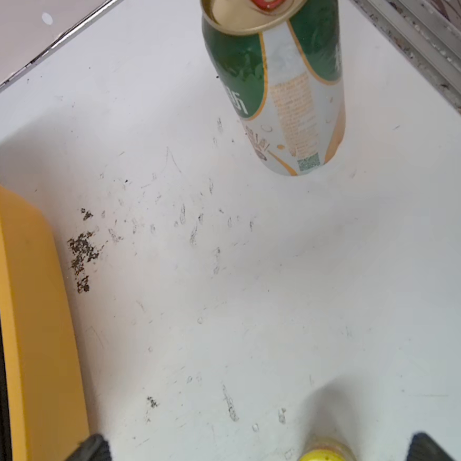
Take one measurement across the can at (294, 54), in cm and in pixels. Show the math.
Real span ≈ 6.1 cm
Opposite edges: (212, 60), (340, 52)
Apparent span = √((340 - 212)² + (60 - 52)²) = 128 px
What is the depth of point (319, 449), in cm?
17.4
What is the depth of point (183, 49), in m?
0.316
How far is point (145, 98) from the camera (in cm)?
31.2
